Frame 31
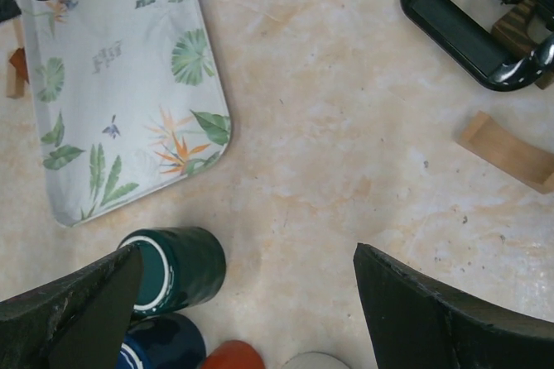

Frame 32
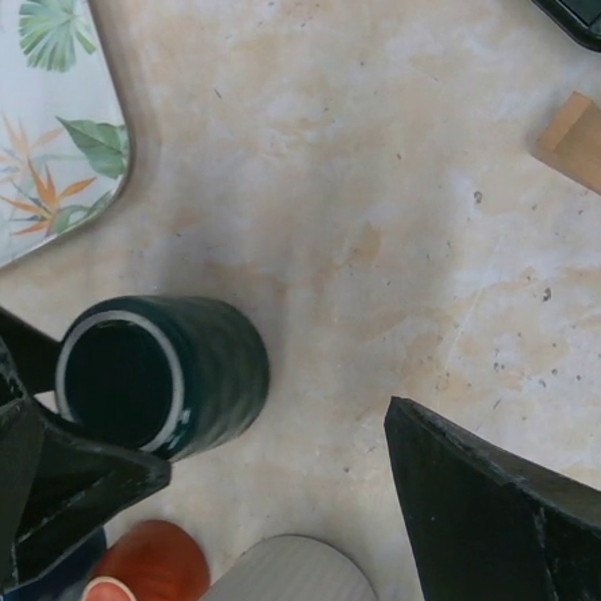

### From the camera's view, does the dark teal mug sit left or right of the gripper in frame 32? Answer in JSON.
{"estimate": "left"}

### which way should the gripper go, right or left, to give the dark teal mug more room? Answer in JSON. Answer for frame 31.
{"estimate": "right"}

